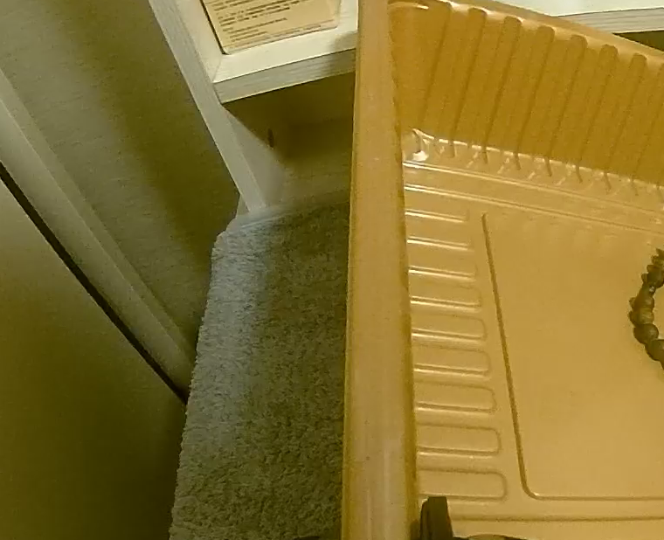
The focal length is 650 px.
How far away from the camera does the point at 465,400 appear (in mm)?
201

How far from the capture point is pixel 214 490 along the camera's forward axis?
0.269m

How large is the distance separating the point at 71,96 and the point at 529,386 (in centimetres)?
36.3

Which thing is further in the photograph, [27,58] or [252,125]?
[27,58]

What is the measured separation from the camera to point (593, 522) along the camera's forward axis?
176 millimetres

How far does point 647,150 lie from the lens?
0.926 feet

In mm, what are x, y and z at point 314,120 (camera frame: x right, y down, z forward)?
(-13, -97, 417)

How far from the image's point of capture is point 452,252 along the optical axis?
24.4 centimetres

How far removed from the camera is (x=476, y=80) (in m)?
0.271

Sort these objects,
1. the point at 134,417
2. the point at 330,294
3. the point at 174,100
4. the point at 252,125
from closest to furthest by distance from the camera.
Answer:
1. the point at 330,294
2. the point at 252,125
3. the point at 174,100
4. the point at 134,417

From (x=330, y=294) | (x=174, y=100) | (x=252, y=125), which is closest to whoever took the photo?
(x=330, y=294)

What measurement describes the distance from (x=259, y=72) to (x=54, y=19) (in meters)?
0.178

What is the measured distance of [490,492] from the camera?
17.9 cm

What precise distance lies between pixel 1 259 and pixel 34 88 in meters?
0.118

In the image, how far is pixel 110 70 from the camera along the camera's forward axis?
0.414 meters

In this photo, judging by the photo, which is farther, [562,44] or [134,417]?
[134,417]

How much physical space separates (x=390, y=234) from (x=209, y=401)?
6.95 inches

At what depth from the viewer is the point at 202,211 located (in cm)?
51.4

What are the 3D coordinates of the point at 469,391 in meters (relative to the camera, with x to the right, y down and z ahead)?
(0.044, 0.039, 0.205)

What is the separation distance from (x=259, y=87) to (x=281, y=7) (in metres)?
0.042

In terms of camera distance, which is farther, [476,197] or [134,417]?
[134,417]

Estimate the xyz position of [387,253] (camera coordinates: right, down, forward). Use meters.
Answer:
(0.013, -0.004, 0.149)

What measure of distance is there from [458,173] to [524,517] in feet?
0.491
